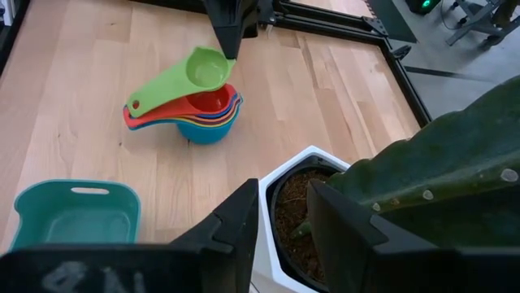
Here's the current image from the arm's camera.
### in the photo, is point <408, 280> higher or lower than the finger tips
lower

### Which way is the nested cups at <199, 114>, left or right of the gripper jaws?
left

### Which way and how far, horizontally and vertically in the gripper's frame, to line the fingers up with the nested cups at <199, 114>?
left: 84 millimetres; down: 22 millimetres

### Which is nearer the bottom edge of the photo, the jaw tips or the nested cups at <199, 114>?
the jaw tips

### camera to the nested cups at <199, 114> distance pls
321 millimetres

